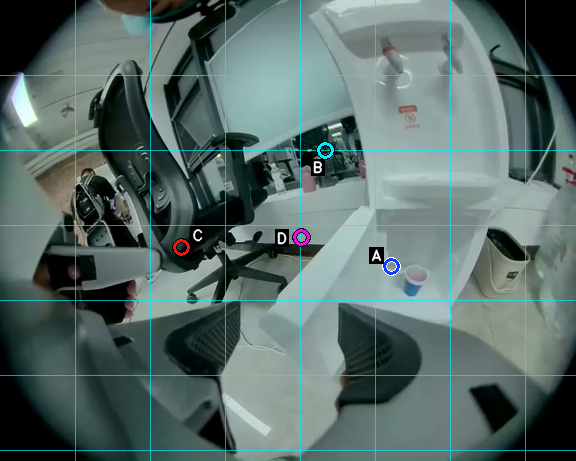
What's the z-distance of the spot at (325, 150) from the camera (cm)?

around 63.9 centimeters

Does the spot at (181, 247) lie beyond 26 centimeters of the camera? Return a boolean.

true

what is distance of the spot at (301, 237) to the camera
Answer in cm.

around 77.7 centimeters

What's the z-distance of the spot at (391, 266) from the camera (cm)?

around 44.4 centimeters

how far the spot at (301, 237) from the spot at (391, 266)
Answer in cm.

around 47.3 centimeters

